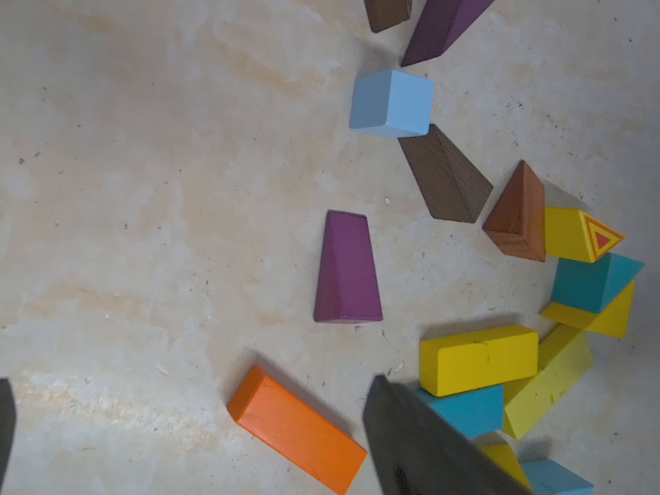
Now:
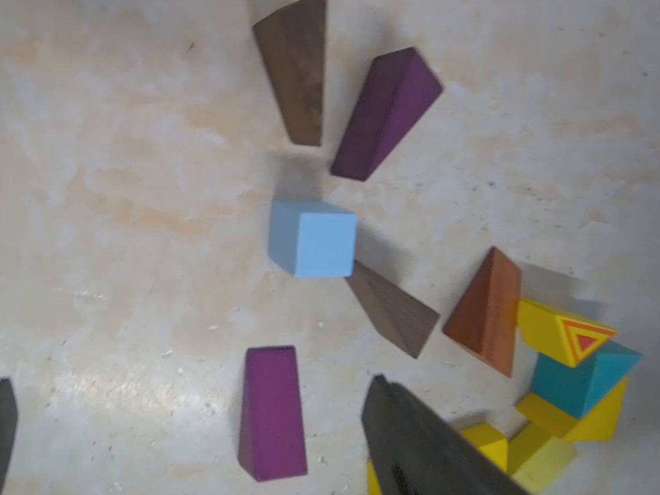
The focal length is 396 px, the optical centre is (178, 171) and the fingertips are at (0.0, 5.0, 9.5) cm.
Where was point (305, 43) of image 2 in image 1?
out of view
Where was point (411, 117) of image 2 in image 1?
[472, 15]
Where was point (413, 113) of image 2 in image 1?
[474, 12]
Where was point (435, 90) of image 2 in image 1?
out of view
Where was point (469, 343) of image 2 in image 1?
[511, 229]
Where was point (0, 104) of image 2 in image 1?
out of view
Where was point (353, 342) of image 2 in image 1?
[412, 222]
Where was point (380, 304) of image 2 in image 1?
[446, 170]
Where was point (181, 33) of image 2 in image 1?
out of view
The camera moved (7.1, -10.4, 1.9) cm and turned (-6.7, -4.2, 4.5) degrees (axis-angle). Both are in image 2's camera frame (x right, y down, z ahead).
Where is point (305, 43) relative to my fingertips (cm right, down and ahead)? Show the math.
Same point in image 1: out of view, so can't triangulate
Estimated depth ≈ 17.1 cm
Right of the camera ≈ 5.5 cm
Down from the camera ≈ -5.2 cm
From the fingertips = (right, down, depth) - fingertips = (5.5, -5.2, 17.1) - (0.0, 5.0, 9.5) = (5.5, -10.2, 7.6) cm
Between the fingers? no
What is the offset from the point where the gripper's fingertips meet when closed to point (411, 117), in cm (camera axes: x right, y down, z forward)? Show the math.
Same point in image 1: (472, 15)
Lens distortion: small
With the camera's turn undone = (472, 15) rotated by (6.7, 4.2, -4.5) degrees = (523, -81)
Shift in y = -81 - 117 = -198 px
Pixels from centre = -81 - 171 = -252 px
Depth = (focal length · move down - pixels from centre · move ahead) / shift = (396 · (-10.4) - (-252) · 1.9) / (-198) = (-4118.4 - (-478.8)) / (-198) = -3639.6 / (-198) = 18.4 cm
Right of the camera = (x - centre x) · depth / focal length = (411 - 178) · 18.4 / 396 = 10.8 cm
Down from the camera = (y - centre y) · depth / focal length = (117 - 171) · 18.4 / 396 = -2.5 cm
From the fingertips = (right, down, depth) - fingertips = (10.8, -2.5, 18.4) - (0.0, 5.0, 9.5) = (10.8, -7.5, 8.9) cm
Between the fingers? no
